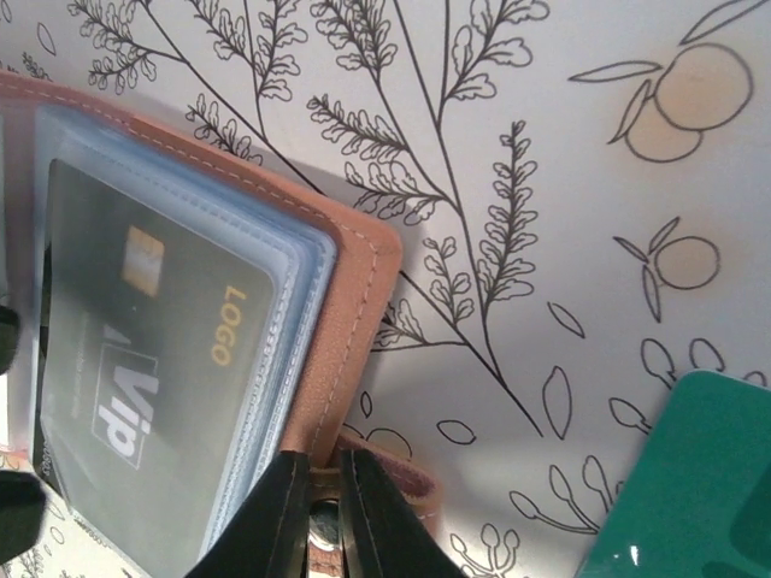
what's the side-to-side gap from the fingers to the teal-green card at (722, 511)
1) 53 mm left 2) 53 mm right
2
